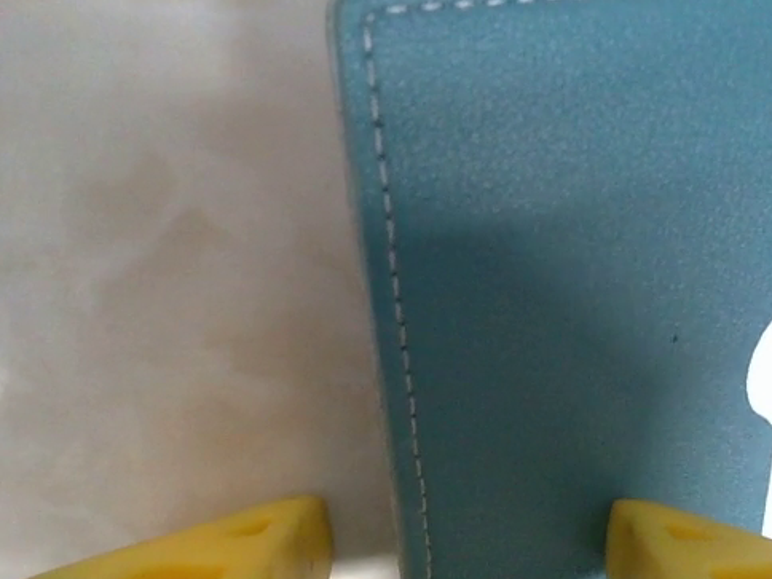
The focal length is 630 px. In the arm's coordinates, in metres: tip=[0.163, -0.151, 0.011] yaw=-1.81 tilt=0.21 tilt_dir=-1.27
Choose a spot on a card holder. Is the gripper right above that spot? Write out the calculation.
Card holder: at (600, 311)
Going straight down, the gripper lands at: (466, 526)
Error right in the picture: about 0.019 m
Error up in the picture: about 0.033 m
Picture right, in the arm's axes = (cos(yaw), sin(yaw)) = (cos(-1.81), sin(-1.81)) = (-0.237, -0.972)
Picture up, in the arm's axes = (-sin(yaw), cos(yaw)) = (0.972, -0.237)
Move = error right * picture right + error up * picture up = 0.019 * (-0.237, -0.972) + 0.033 * (0.972, -0.237) = (0.028, -0.026) m
New position = tip + move = (0.163, -0.151) + (0.028, -0.026) = (0.191, -0.177) m
Distance to move = sqrt(0.028^2 + (-0.026)^2) = 0.038 m
Lined up (within 0.02 m)? 0.038 >= 0.02, so no
